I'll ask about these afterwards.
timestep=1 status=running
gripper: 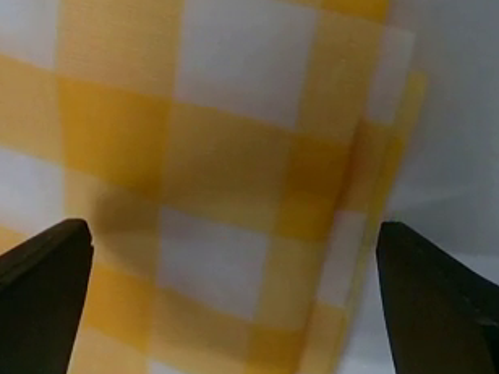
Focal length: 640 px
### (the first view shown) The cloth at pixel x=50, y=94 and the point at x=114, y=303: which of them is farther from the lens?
The point at x=114, y=303

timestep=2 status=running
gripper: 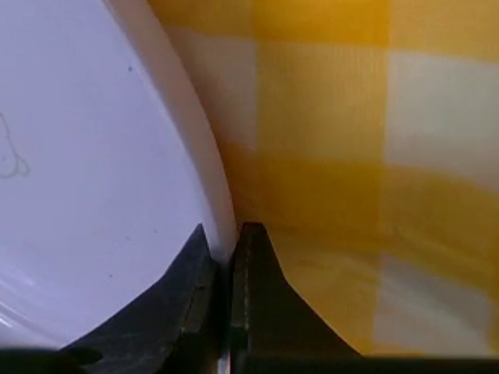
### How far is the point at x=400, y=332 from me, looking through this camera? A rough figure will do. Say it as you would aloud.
Six inches

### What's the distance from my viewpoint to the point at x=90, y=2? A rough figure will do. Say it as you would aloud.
Five inches

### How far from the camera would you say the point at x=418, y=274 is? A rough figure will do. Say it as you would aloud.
Five inches

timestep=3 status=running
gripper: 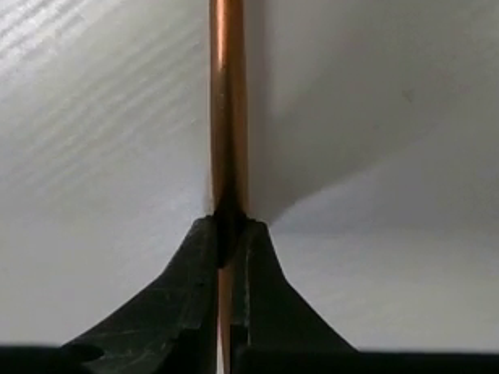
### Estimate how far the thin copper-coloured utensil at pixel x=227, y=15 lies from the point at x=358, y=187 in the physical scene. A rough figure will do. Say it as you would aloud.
Two inches

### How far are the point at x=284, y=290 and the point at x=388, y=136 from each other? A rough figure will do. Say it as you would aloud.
Two inches

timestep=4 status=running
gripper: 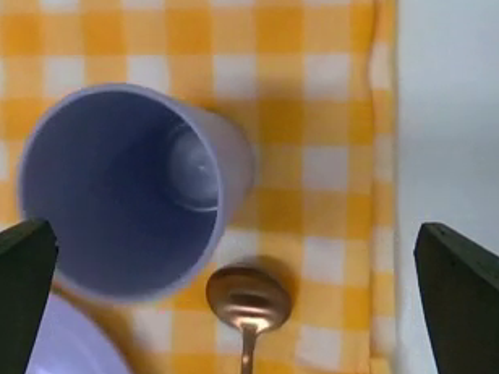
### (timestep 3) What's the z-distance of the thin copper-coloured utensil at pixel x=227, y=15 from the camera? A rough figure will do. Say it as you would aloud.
Five inches

